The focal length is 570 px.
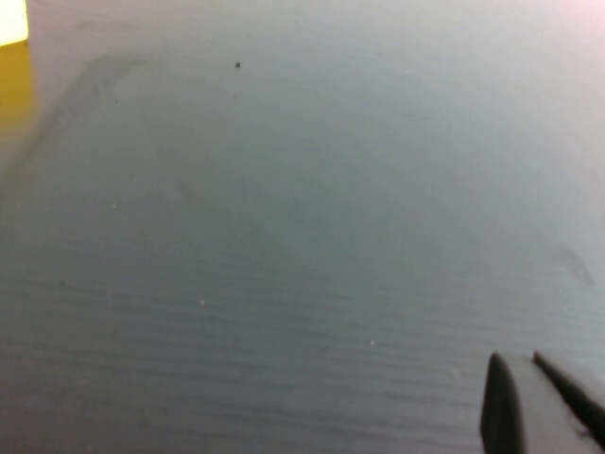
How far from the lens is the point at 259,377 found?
124mm

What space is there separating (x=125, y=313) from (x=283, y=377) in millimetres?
38

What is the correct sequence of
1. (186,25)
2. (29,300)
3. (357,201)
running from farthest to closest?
(186,25) → (357,201) → (29,300)

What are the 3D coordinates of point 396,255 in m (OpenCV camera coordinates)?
(0.029, 0.006, 0.163)

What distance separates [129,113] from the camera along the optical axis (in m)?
0.181

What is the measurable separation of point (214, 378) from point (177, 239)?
0.041 metres

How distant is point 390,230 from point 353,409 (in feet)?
0.204

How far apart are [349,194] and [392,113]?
5.9 cm

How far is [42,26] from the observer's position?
20.4 centimetres

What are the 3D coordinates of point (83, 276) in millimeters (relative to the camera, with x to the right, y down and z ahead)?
(-49, 10, 132)

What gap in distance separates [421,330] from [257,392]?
0.047 metres

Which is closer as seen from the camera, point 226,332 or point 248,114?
point 226,332

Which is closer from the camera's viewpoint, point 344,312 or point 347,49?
point 344,312

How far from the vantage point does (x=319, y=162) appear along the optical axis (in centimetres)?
18.6

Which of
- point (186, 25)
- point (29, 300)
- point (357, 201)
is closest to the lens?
point (29, 300)

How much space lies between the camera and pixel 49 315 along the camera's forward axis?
0.404ft

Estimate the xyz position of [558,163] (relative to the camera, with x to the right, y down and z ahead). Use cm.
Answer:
(10.2, -2.7, 22.3)

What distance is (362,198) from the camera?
17.8cm

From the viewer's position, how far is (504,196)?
0.198 metres

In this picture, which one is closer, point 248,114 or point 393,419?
point 393,419

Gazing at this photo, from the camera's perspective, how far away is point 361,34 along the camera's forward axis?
10.53 inches

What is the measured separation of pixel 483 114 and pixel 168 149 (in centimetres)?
13.6

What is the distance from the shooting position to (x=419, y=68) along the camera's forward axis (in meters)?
0.256
